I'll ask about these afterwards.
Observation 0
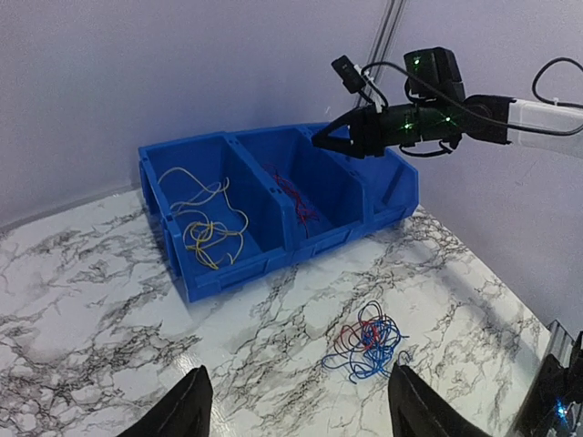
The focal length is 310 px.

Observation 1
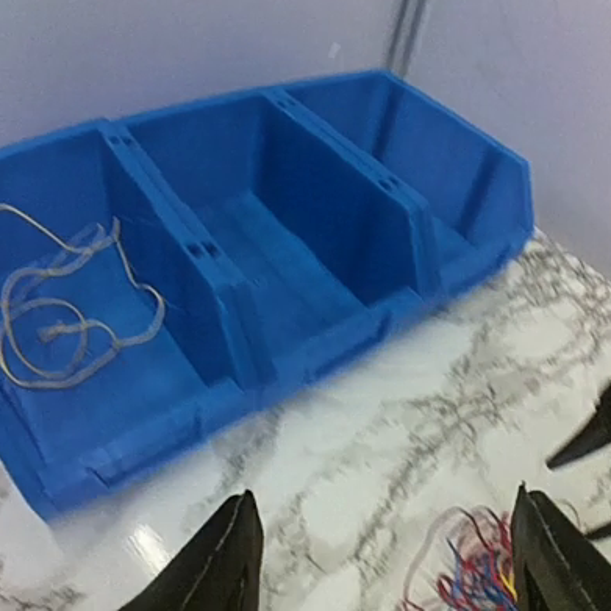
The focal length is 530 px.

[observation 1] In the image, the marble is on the right.
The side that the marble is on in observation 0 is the left.
